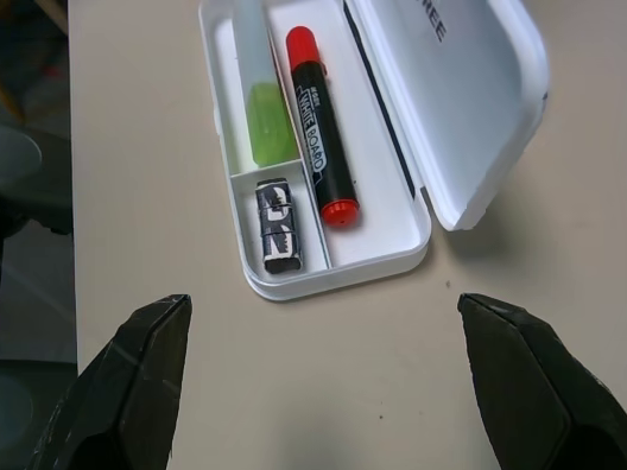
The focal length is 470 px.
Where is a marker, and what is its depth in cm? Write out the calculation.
Location: (334, 183)
Edges: (303, 131), (337, 122)
Size in pixels = √((337 − 303)² + (131 − 122)²) = 35 px
Real size ≈ 1.7 cm
Depth = focal length × real size ÷ size in pixels = 470 × 1.7 ÷ 35 = 22.8 cm
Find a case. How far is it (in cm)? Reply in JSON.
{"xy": [439, 83], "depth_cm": 20.1}
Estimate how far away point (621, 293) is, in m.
0.20
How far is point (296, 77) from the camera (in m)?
0.24
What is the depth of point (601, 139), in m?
0.23
